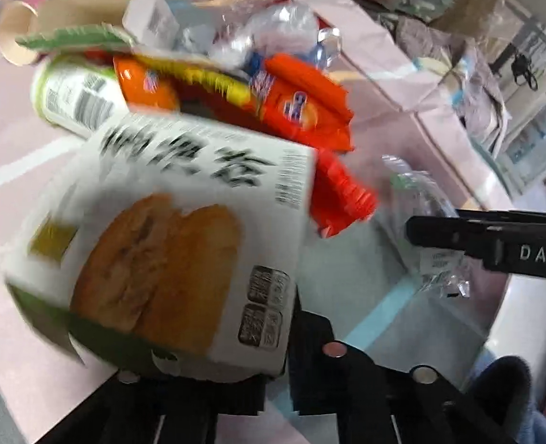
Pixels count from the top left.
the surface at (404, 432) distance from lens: 0.055 m.
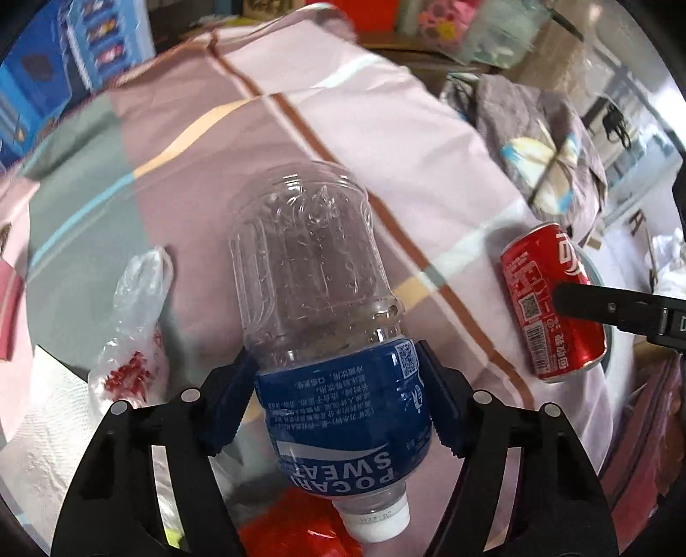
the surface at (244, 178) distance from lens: 0.170 m.
